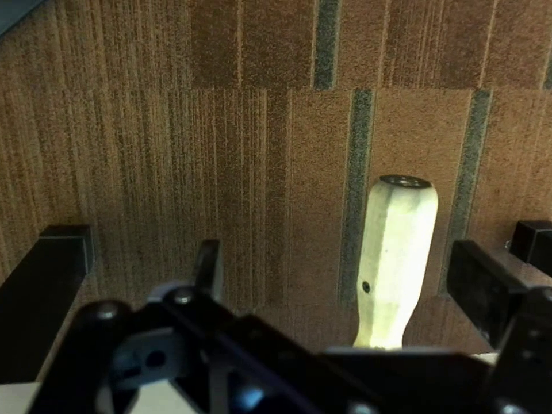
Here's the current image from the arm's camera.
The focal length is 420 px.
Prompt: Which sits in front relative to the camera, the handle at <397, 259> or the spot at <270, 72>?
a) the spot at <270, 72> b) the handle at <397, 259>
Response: b

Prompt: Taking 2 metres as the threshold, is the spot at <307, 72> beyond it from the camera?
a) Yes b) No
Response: b

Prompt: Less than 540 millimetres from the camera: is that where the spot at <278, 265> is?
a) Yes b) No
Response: b

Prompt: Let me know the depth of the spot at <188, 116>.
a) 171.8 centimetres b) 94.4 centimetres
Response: b

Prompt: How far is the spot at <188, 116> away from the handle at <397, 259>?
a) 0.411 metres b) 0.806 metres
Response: b

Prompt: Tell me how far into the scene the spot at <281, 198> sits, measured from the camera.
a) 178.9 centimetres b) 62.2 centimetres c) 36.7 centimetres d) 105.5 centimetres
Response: d

